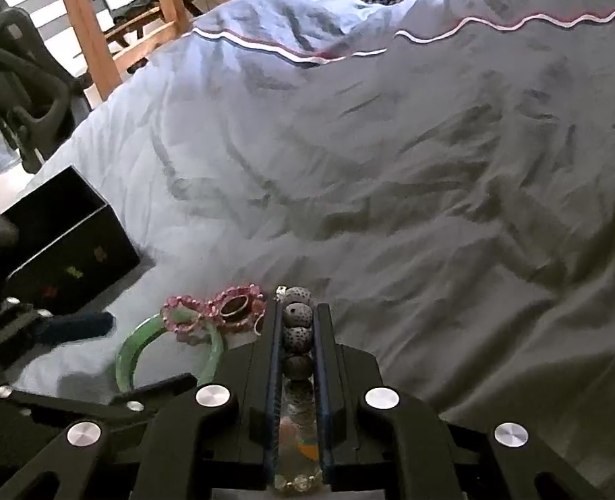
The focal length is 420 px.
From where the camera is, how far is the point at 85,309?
313 millimetres

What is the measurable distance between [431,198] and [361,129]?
106mm

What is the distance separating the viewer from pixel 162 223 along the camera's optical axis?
361 millimetres

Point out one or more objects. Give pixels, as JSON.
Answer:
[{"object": "beaded bracelet", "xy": [298, 321]}]

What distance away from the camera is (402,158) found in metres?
0.28

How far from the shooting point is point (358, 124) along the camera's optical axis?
13.17 inches

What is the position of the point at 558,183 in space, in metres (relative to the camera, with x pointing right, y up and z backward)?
(0.141, 0.035, -0.202)

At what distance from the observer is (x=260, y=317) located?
239 mm

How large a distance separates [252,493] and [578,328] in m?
0.16

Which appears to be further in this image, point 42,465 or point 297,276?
point 297,276

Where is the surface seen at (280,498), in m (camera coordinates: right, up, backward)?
(-0.011, -0.107, -0.155)

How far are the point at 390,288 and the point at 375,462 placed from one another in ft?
0.49

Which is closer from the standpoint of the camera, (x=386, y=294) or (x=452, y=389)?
(x=452, y=389)

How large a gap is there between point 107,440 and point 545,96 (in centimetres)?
31.7

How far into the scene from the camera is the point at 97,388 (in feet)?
0.77

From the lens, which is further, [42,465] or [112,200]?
[112,200]

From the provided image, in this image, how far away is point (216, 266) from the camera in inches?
11.34

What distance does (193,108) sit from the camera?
0.45 metres
